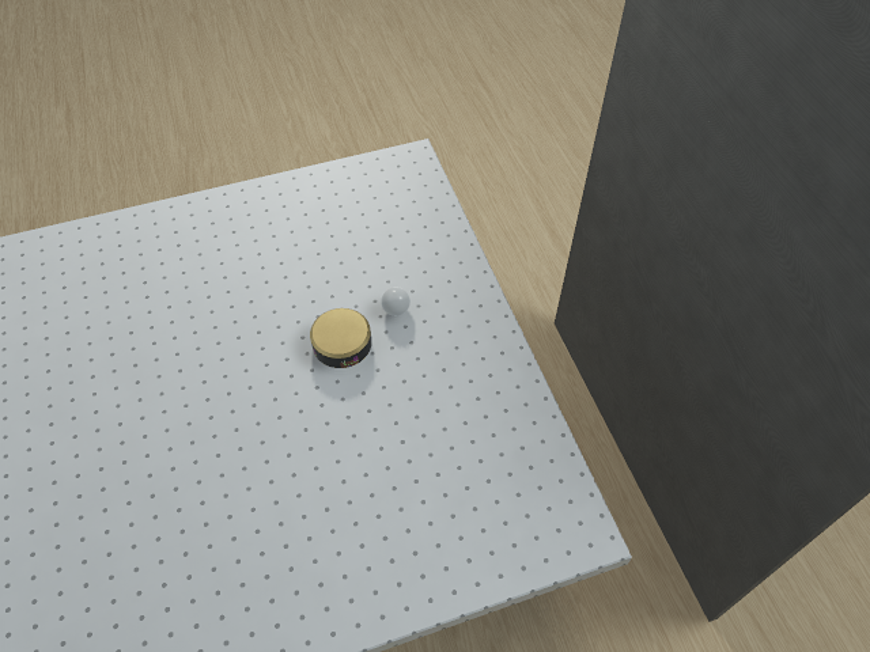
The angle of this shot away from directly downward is 35 degrees.
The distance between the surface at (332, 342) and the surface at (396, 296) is 114 mm.
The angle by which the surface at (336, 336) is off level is 0 degrees.
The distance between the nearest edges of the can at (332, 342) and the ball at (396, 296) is 33 mm.
